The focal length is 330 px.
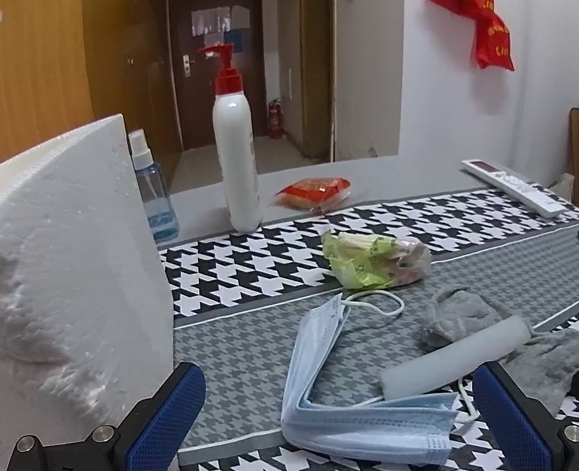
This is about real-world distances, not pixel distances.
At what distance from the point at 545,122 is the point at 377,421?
2.087m

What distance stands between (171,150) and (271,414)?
3073mm

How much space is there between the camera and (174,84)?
3230 millimetres

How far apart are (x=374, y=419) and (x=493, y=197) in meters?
0.382

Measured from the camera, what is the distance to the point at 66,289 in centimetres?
9.5

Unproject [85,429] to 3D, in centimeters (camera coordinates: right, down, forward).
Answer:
(-8.1, 6.8, 8.8)

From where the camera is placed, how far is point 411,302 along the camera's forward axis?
0.237 metres

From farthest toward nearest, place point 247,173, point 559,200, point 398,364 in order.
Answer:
1. point 559,200
2. point 247,173
3. point 398,364

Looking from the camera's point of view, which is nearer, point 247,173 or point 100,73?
point 247,173

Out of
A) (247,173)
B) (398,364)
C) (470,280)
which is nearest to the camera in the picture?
(398,364)

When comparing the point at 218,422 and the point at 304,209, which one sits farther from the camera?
the point at 304,209

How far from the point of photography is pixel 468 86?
1.237 metres

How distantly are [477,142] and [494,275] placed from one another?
1.468 meters

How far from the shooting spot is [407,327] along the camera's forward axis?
216 millimetres

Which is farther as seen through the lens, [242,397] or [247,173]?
[247,173]

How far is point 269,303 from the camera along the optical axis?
0.256 metres

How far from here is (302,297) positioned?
25.7 cm

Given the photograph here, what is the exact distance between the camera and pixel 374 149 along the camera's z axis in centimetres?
158.9

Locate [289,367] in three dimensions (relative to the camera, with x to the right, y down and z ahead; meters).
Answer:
(-0.001, 0.080, 0.187)

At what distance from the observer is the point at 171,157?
285.3cm

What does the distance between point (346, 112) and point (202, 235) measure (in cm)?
170.7

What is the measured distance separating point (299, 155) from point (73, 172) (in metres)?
2.983

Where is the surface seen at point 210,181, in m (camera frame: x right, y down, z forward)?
(-0.666, -0.456, 2.652)
